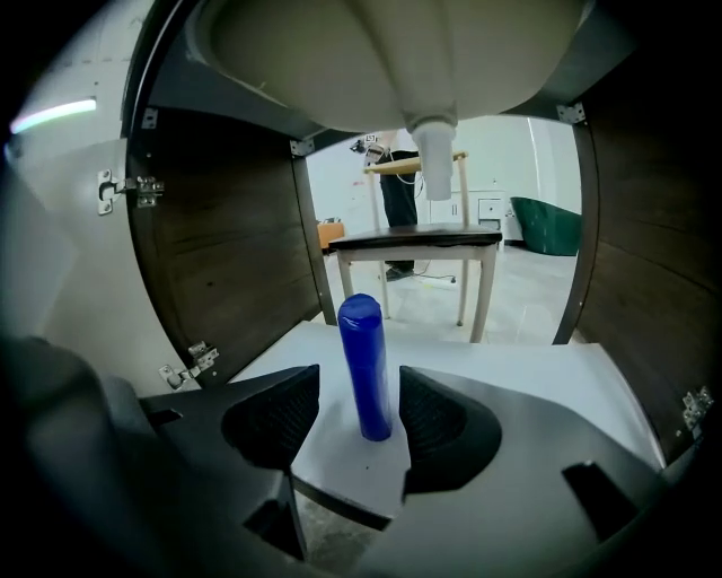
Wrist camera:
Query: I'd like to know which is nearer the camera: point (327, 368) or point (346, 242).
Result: point (327, 368)
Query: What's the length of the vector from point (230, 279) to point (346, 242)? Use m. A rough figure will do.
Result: 0.26
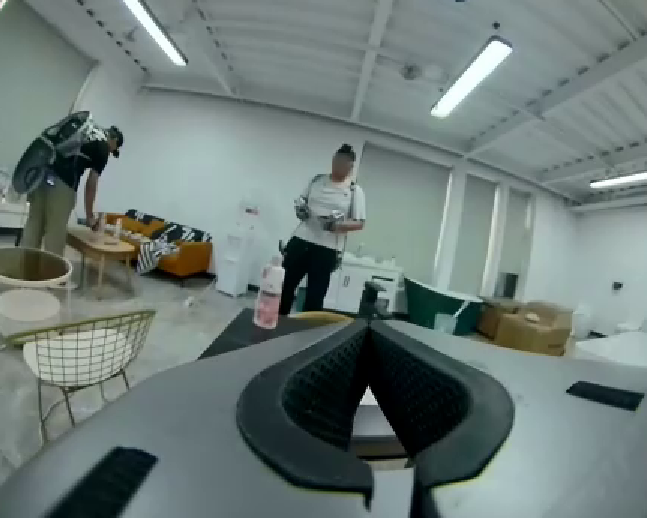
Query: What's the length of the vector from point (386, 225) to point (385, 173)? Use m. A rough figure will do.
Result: 0.81
